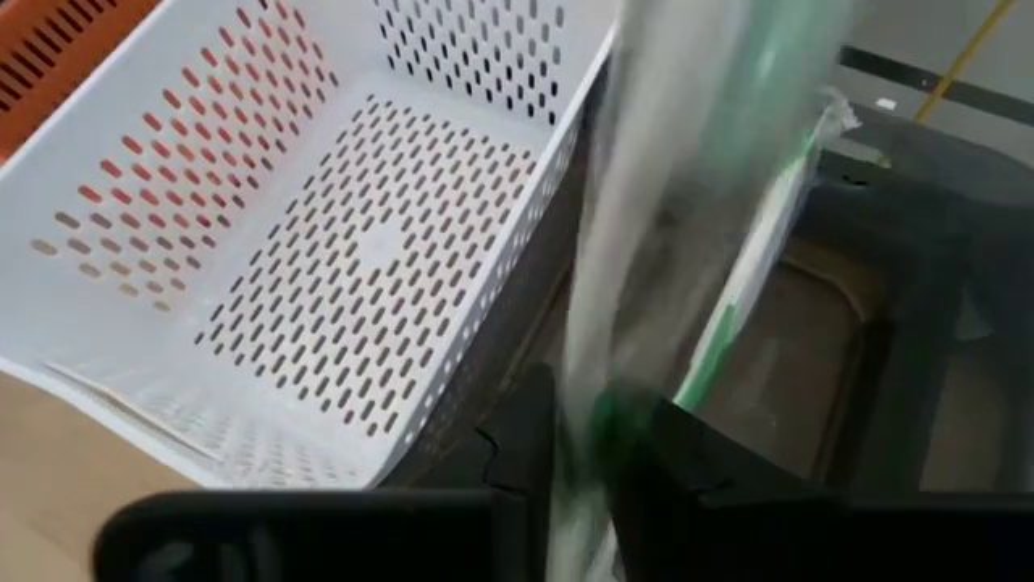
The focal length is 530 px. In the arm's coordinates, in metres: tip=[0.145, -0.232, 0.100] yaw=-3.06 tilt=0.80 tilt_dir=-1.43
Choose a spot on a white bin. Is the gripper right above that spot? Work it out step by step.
White bin: pixel (278, 191)
Where the gripper would land: (563, 457)
Error right in the image ≈ -0.130 m
Error up in the image ≈ 0.120 m
Image right, in the arm's axes = (cos(yaw), sin(yaw)) = (cos(-3.06), sin(-3.06)) = (-0.997, -0.082)
Image up, in the arm's axes = (-sin(yaw), cos(yaw)) = (0.082, -0.997)
Move = error right * image right + error up * image up = -0.130 * (-0.997, -0.082) + 0.120 * (0.082, -0.997) = (0.139, -0.109) m
Target = tip + move = (0.145, -0.232) + (0.139, -0.109) = (0.284, -0.341) m
Length of the move = sqrt(0.139^2 + (-0.109)^2) = 0.177 m
Lined up (within 0.02 m)? 0.177 >= 0.02, so no
